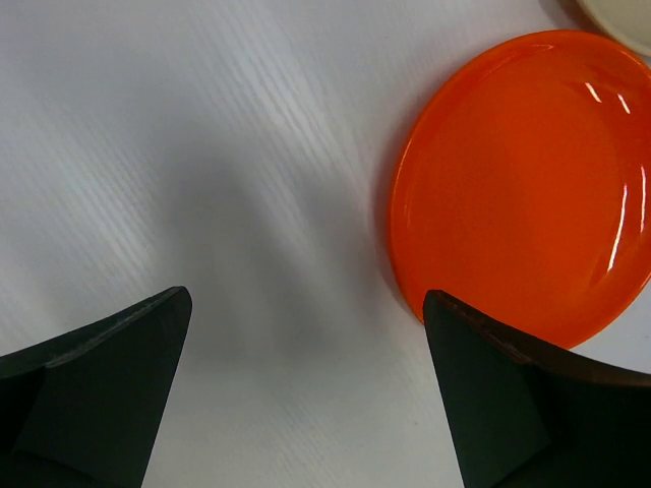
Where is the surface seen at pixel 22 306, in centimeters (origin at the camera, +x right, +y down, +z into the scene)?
(-12.1, 2.3, 15.9)

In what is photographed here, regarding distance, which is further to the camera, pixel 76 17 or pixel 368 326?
pixel 368 326

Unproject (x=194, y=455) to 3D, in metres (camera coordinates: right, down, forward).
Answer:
(-0.061, 0.099, 0.190)

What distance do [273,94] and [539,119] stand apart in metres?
0.120

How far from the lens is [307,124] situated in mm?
164

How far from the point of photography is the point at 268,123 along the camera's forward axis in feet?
0.527

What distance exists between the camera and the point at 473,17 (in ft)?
0.544

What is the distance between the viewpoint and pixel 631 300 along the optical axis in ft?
0.660

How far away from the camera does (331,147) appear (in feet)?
0.550

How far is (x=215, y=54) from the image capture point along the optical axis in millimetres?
151

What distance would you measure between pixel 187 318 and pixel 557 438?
123 mm

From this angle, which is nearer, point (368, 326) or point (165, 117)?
point (165, 117)

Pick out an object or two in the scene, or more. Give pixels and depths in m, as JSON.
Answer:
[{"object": "orange plate", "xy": [529, 182], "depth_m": 0.187}]

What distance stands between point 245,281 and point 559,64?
165 millimetres

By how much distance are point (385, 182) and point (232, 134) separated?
0.223ft

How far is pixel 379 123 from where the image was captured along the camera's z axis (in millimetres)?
169

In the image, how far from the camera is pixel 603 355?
0.742 feet
